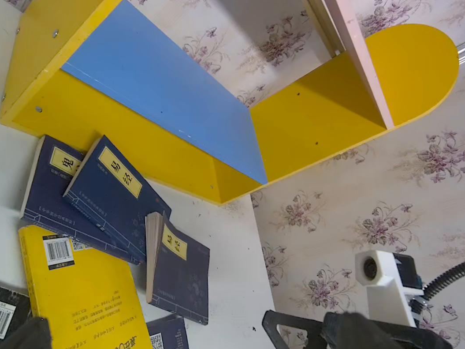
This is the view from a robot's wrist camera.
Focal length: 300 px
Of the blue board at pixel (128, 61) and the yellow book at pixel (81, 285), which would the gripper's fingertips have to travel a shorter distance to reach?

The yellow book

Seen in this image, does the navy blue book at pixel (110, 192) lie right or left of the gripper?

Left

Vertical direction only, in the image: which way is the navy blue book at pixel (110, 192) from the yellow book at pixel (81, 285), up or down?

Up

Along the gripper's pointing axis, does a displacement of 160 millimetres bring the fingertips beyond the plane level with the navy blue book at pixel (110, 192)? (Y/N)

N

